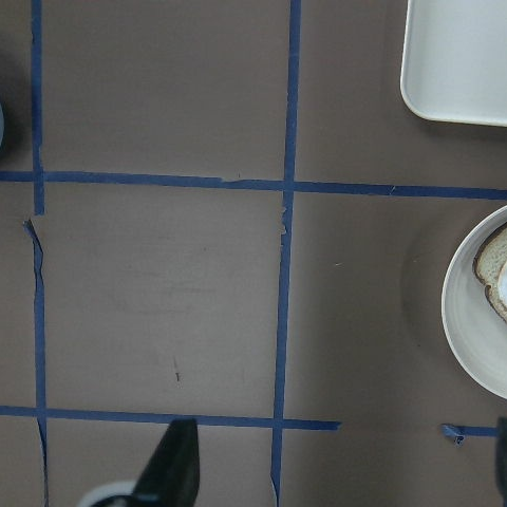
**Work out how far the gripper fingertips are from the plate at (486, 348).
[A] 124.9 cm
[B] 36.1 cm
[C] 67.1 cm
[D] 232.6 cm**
B

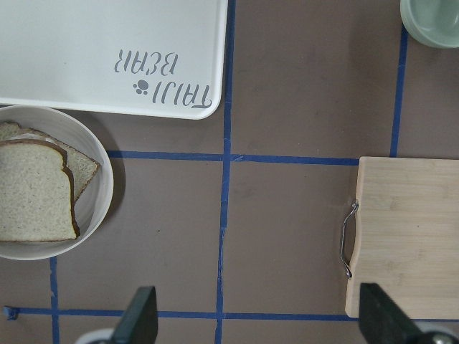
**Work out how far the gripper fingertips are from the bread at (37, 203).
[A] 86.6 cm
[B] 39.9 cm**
B

